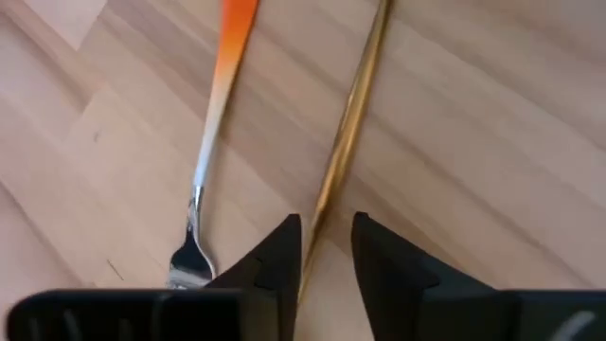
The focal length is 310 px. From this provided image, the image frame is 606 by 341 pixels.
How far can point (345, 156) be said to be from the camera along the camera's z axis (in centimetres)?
12.7

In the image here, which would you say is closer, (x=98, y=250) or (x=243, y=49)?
(x=243, y=49)

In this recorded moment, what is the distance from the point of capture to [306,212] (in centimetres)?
13.2

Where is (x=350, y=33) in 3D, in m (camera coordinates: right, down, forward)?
(0.021, -0.058, 0.128)

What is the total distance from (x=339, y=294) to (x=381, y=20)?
11.4 centimetres

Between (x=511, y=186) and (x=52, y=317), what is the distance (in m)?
0.130

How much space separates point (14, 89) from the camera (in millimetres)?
182

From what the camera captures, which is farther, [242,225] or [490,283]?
[242,225]

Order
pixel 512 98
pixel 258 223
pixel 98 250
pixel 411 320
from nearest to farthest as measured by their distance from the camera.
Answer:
1. pixel 411 320
2. pixel 512 98
3. pixel 258 223
4. pixel 98 250

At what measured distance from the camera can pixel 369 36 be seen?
126 millimetres

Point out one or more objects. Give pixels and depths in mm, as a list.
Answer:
- gold fork (346, 123): 127 mm
- orange-handled fork (216, 104): 142 mm

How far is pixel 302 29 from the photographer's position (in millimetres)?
134

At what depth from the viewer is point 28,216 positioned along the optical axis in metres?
0.177

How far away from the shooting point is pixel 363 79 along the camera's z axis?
4.96 inches

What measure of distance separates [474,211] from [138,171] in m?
0.154

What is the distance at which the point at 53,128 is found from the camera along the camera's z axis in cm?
17.3

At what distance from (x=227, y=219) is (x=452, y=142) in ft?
0.329

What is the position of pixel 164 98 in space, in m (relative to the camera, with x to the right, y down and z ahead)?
(-0.068, -0.037, 0.153)
